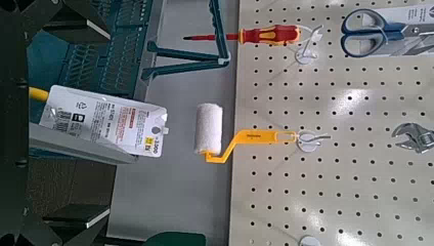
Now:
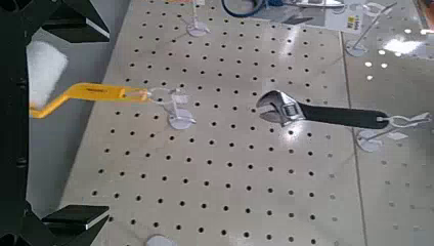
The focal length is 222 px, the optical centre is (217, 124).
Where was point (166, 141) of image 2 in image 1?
[298, 162]
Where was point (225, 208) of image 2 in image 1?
[358, 214]
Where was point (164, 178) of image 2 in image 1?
[303, 192]
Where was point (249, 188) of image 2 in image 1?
[376, 197]
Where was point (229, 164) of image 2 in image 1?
[355, 178]
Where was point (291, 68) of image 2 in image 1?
[401, 83]
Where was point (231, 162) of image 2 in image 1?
[357, 176]
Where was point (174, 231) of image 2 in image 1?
[319, 232]
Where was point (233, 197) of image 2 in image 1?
[363, 205]
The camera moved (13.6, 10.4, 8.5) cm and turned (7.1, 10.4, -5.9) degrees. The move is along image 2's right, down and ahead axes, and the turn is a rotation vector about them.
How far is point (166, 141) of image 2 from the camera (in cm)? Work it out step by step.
In image 1: (298, 162)
Lens distortion: small
Without the rotation = (298, 162) rotated by (-7.1, -10.4, 5.9) degrees = (251, 195)
Parallax in x = 251 - 166 = 85 px
Pixels from centre = 251 - 217 = 34 px
Depth = (focal length × move right - pixels from centre × move ahead) / parallax = (222 × 13.6 - 34 × 8.5) / 85 = (3019.2 - 289) / 85 = 2730.2 / 85 = 32.1 cm
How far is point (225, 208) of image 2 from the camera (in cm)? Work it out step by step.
In image 1: (358, 214)
Lens distortion: small
Without the rotation = (358, 214) rotated by (-7.1, -10.4, 5.9) degrees = (303, 250)
Parallax in x = 303 - 225 = 78 px
Pixels from centre = 303 - 217 = 86 px
Depth = (focal length × move right - pixels from centre × move ahead) / parallax = (222 × 13.6 - 86 × 8.5) / 78 = (3019.2 - 731) / 78 = 2288.2 / 78 = 29.3 cm
